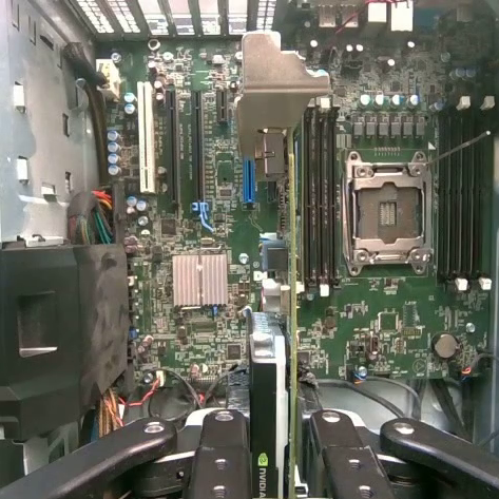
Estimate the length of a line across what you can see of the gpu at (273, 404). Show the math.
Real span ≈ 1.1 cm
Edge pixels: (249, 405), (287, 404)
Span in pixels = √((287 − 249)² + (405 − 404)²) = 38 px
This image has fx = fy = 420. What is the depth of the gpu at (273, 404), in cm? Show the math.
Depth = focal length × real span ÷ span in pixels = 420 × 1.1 ÷ 38 = 12.2 cm
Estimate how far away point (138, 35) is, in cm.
32.6
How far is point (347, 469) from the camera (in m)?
0.081
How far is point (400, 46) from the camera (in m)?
0.339
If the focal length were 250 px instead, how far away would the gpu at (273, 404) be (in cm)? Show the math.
Depth = focal length × real span ÷ span in pixels = 250 × 1.1 ÷ 38 = 7.2 cm
